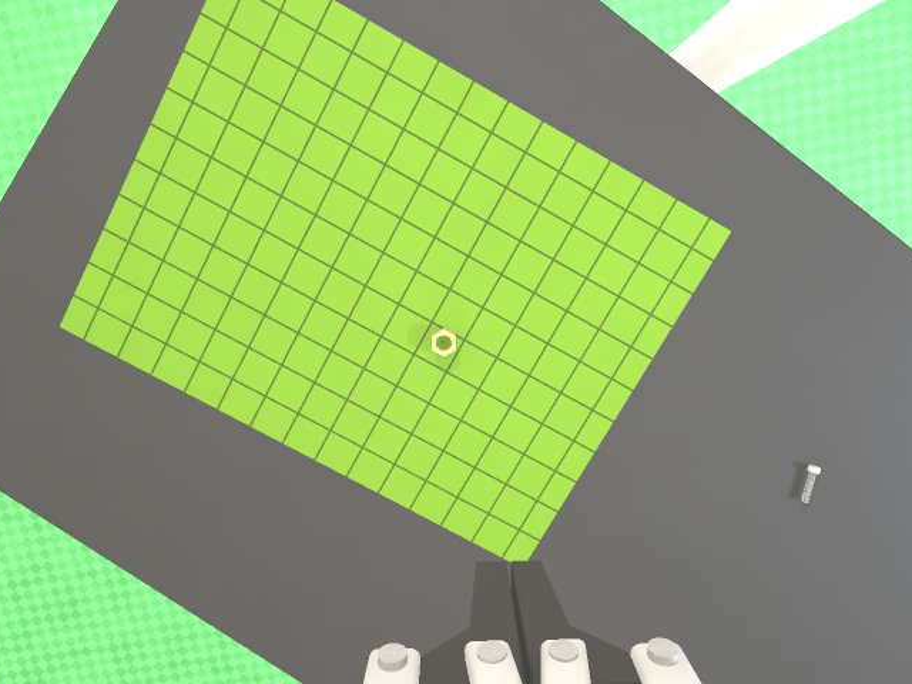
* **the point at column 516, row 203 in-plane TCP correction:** Right 31 mm, then up 88 mm
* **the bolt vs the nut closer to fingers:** The nut
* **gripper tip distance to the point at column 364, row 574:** 362 mm
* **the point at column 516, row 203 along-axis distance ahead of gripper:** 307 mm
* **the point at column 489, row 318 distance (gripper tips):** 307 mm
